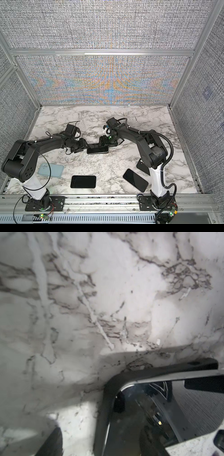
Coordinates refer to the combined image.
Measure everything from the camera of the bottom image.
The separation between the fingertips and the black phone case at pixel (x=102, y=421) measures 0.4 in.
